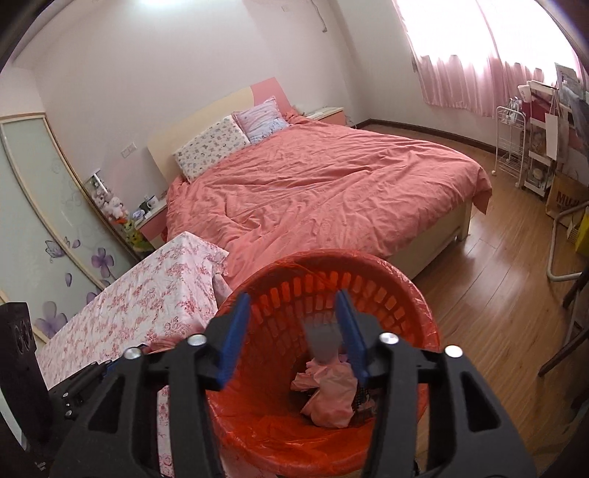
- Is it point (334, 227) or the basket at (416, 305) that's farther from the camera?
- It's point (334, 227).
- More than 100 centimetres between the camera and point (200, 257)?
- no
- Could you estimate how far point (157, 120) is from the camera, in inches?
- The depth is 66.7 inches.
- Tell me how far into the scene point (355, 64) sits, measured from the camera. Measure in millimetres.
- Its depth is about 2150 millimetres.
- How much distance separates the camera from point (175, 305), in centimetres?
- It's 32.0 centimetres away.
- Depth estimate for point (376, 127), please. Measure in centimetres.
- I'd say 251.9 centimetres.
